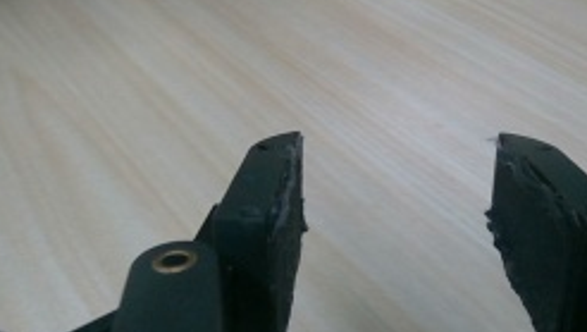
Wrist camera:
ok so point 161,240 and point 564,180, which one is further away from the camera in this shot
Point 161,240
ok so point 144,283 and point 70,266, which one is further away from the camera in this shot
Point 70,266
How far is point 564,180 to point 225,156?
Approx. 12.5 centimetres
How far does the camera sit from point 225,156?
Approx. 18.4 centimetres
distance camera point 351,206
Approx. 16.3 centimetres
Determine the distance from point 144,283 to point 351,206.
Approx. 10.3 centimetres
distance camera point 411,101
Approx. 18.2 centimetres
